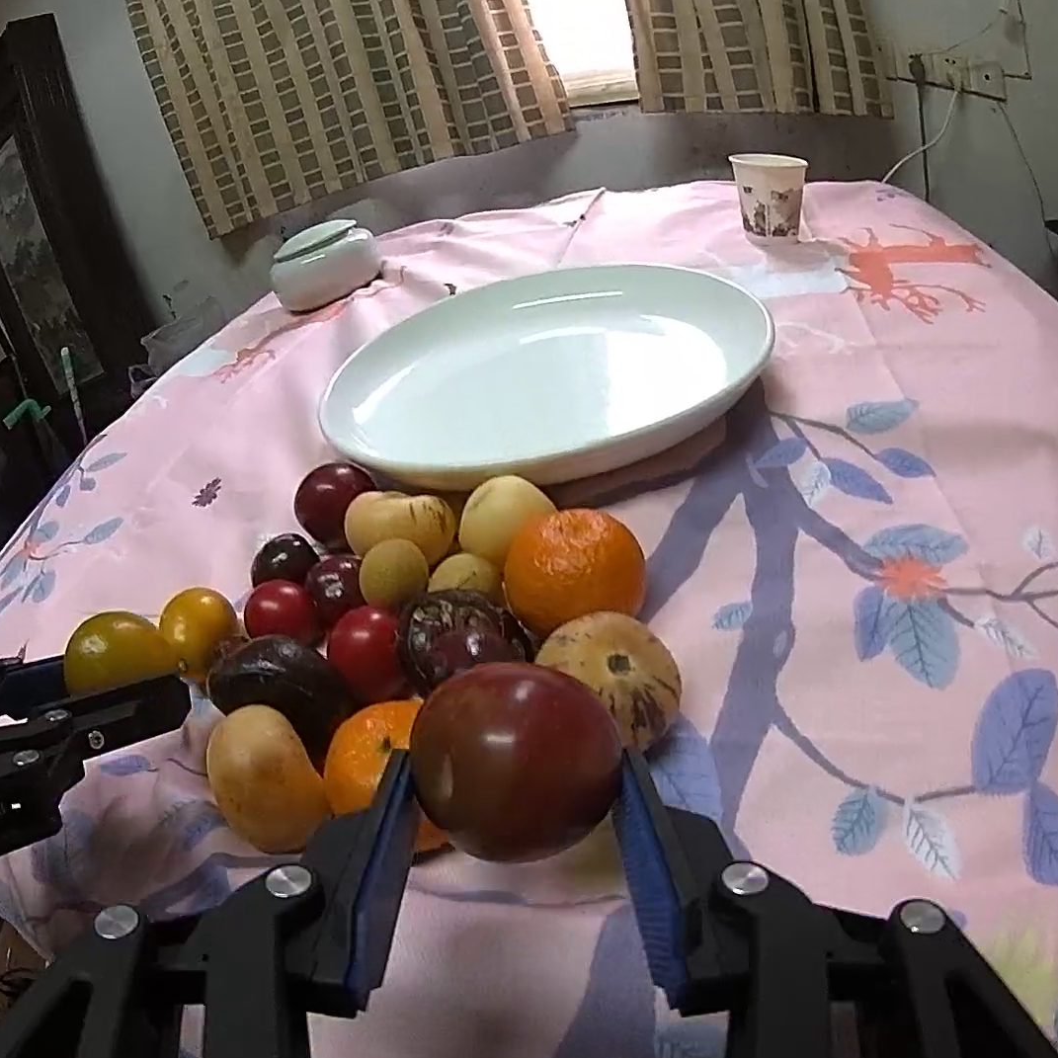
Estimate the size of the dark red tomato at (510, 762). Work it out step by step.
Real size ≈ 3.9 cm
Endpoints: (411, 762), (620, 762)
Size in pixels = 620 - 411 = 209 px
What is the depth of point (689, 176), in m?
0.97
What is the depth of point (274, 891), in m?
0.07
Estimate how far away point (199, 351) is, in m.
0.61
